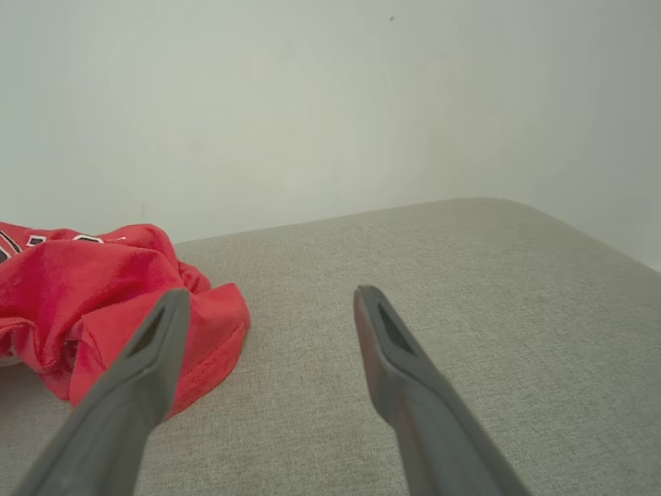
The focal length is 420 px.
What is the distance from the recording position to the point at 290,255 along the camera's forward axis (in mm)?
389

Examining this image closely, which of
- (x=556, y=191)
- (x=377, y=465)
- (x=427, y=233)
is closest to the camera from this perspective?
(x=377, y=465)

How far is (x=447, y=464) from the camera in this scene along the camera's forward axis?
6.5cm

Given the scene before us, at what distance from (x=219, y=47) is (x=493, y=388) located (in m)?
0.509

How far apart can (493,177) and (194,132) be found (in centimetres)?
45.2

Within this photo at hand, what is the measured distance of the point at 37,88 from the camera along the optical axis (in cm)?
50.6

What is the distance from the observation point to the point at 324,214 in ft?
2.103

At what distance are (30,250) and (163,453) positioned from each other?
14.4 centimetres

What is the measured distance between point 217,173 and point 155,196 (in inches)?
3.82

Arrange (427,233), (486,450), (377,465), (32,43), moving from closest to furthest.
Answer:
(486,450), (377,465), (427,233), (32,43)

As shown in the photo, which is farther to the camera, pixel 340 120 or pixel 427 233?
pixel 340 120

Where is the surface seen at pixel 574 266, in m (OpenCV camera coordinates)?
(0.199, 0.016, 0.353)

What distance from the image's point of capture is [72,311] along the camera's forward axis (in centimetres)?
21.2

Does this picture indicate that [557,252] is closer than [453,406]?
No

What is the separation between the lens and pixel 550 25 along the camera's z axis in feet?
1.990

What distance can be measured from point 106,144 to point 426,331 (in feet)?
1.633

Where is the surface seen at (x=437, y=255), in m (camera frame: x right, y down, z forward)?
(0.094, 0.007, 0.377)

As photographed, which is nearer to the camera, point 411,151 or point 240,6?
point 240,6

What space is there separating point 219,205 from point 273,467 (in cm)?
47.0

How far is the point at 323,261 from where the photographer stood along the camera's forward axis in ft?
1.220

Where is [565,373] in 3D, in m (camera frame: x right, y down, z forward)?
(0.134, 0.072, 0.240)

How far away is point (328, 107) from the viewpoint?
589 mm

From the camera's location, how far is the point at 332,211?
641 millimetres
